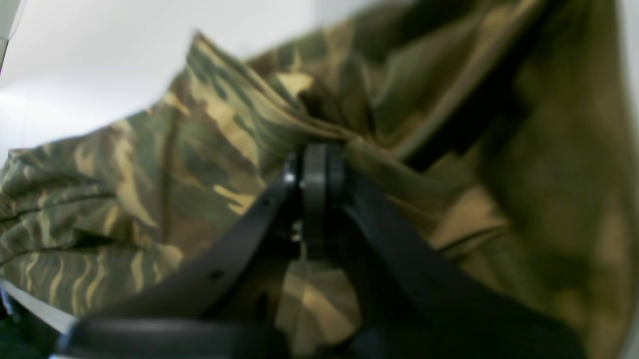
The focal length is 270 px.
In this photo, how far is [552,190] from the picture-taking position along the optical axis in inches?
3.89

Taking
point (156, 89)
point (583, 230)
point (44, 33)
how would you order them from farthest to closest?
point (44, 33)
point (156, 89)
point (583, 230)

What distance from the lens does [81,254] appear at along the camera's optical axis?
238 millimetres

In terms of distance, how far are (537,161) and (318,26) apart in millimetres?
126

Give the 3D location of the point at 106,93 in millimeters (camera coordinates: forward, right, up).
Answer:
(256, -201, 82)

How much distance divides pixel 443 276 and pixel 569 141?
0.084 m

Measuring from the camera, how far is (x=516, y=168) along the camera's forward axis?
0.107m

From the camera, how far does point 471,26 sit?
0.114 metres

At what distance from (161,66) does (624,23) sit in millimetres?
267

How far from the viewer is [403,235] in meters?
0.069

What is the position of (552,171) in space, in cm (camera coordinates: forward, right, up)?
(9.9, 8.5, 0.3)

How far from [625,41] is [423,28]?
0.071 meters

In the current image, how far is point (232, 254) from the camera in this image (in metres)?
0.064

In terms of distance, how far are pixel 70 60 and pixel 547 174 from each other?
435 millimetres

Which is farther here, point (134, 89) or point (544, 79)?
point (134, 89)

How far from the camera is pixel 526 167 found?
0.345 feet

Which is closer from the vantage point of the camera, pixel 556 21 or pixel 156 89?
pixel 556 21

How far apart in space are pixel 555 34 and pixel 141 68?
0.909 ft

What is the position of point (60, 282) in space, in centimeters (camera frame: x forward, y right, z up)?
(24.1, -23.3, -9.2)

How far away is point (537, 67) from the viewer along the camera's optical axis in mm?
106

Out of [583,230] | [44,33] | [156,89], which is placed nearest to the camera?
[583,230]

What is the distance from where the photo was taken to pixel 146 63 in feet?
0.750

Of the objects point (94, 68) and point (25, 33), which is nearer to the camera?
point (94, 68)
